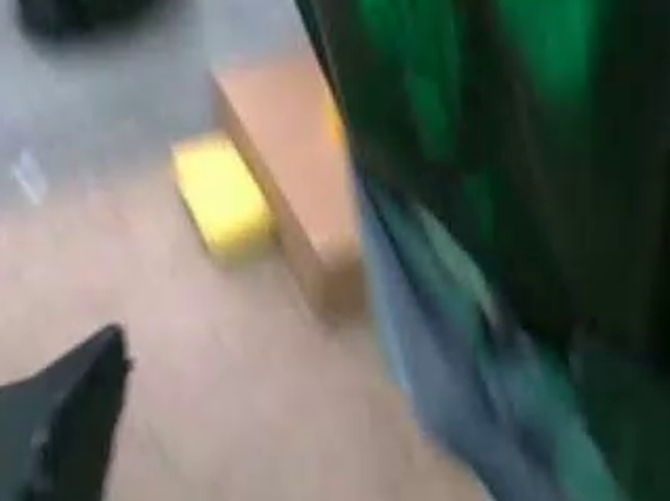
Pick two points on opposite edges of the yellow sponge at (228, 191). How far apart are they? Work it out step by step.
Physical size ≈ 7.0 cm
Endpoints: (189, 211), (253, 179)
Apparent size = sqrt((253 - 189)^2 + (211 - 179)^2) = 72 px
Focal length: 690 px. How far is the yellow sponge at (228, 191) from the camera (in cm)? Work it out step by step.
Distance = focal length * physical size / apparent size = 690 * 7.0 / 72 = 67.1 cm
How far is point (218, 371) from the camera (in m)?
0.604
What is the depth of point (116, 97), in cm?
85.0
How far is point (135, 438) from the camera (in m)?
0.562
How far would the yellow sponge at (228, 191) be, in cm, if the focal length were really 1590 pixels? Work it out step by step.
Distance = focal length * physical size / apparent size = 1590 * 7.0 / 72 = 154.6 cm
